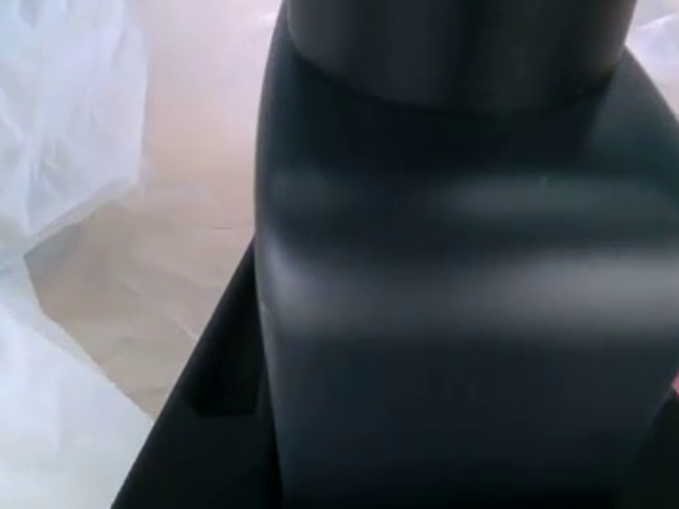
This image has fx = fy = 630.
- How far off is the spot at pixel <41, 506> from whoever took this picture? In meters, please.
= 0.105
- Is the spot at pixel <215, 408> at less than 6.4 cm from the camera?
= no
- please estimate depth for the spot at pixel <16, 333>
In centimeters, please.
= 12.6
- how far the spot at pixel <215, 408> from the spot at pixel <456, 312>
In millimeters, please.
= 41
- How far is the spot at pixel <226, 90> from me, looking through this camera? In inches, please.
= 9.4
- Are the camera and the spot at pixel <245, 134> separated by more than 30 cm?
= no
